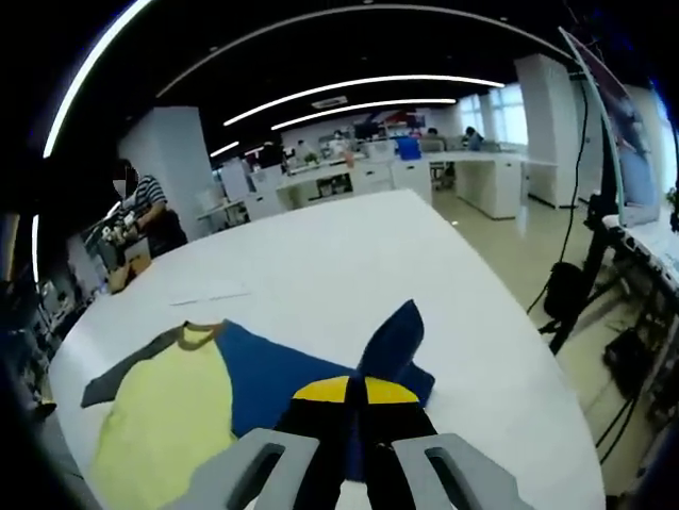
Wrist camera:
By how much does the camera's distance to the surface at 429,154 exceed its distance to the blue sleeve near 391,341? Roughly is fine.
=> 8 feet.
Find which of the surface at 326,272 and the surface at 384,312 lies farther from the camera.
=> The surface at 326,272.
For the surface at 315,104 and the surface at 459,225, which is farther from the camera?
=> The surface at 315,104.
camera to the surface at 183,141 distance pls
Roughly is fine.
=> 8 feet.
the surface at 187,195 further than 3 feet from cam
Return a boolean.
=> True
